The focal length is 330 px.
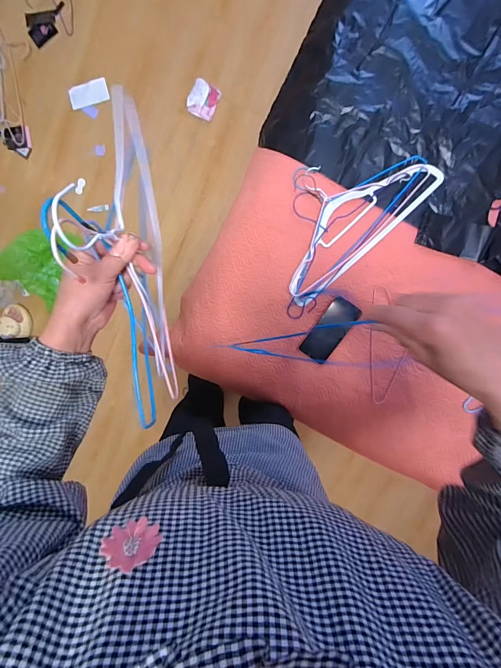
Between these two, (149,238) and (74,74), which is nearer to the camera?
(149,238)

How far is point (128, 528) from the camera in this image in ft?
0.740

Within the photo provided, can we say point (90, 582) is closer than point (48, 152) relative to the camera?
Yes

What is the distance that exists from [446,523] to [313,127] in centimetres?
76.9

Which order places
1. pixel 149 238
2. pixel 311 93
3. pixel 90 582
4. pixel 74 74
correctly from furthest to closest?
pixel 74 74 → pixel 311 93 → pixel 149 238 → pixel 90 582

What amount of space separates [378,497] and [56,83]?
2.009 m

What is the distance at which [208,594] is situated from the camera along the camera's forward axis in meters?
0.195

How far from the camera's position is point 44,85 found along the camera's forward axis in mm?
1265

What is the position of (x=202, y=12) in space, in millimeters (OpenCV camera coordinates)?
(-171, -1137, 1180)

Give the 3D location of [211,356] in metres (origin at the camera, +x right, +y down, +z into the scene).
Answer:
(-0.100, 0.057, 0.867)

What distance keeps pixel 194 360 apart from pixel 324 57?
29.71 inches

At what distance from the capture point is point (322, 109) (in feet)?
2.399

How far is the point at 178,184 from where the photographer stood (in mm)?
1266

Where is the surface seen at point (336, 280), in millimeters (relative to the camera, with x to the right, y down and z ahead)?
(201, -124, 777)

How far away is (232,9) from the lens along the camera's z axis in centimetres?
118.6

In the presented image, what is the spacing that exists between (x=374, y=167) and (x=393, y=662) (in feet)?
2.645

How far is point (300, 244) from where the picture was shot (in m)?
0.768

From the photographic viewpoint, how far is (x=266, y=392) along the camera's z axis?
851 millimetres

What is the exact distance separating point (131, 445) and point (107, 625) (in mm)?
1484

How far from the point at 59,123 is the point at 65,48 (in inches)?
10.14

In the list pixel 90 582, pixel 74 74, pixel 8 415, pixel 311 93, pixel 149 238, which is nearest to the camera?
pixel 90 582

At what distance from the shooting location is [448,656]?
184 millimetres

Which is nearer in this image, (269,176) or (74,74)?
(269,176)
